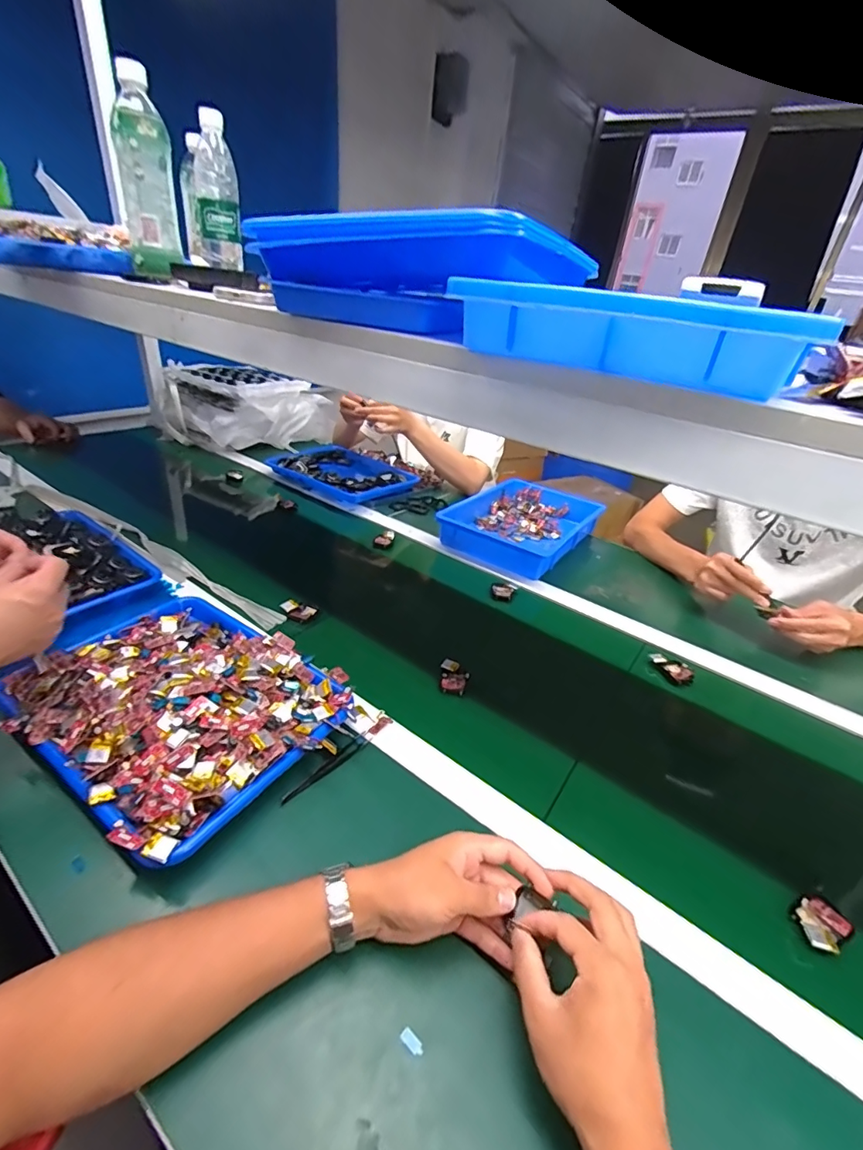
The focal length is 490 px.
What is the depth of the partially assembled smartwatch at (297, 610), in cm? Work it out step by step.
Edges: (280, 604), (317, 616)
Physical span: about 6.0 cm
Span in the image = sqrt((317 - 280)^2 + (616 - 604)^2) = 39 px
Distance = focal length * physical span / span in the image = 490 * 6.0 / 39 = 75.4 cm
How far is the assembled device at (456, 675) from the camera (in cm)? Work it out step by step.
Edges: (454, 660), (454, 695)
Physical span: about 4.8 cm
Span in the image = 695 - 660 = 35 px
Distance = focal length * physical span / span in the image = 490 * 4.8 / 35 = 67.2 cm
